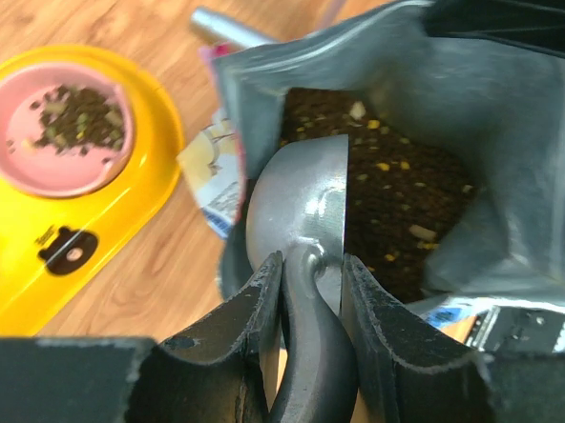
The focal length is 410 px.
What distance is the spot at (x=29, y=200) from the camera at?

15.6 inches

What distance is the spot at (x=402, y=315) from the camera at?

3.5 inches

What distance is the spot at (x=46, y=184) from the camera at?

15.9 inches

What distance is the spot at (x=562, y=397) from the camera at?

1.2 inches

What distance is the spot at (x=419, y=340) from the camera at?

2.9 inches

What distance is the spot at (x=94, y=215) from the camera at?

15.9 inches

